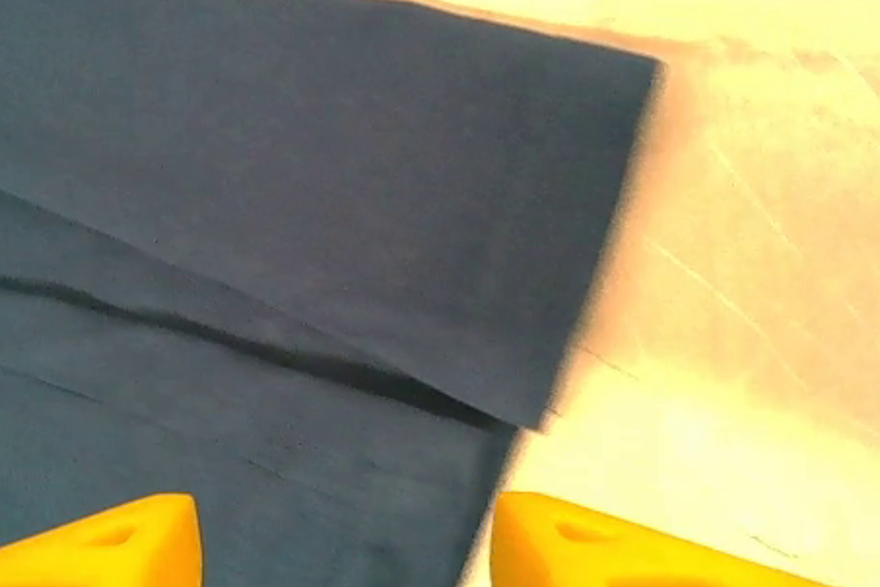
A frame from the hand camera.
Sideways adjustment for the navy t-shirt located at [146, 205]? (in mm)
Left 55mm.
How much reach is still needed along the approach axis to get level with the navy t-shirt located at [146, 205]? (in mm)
135mm.
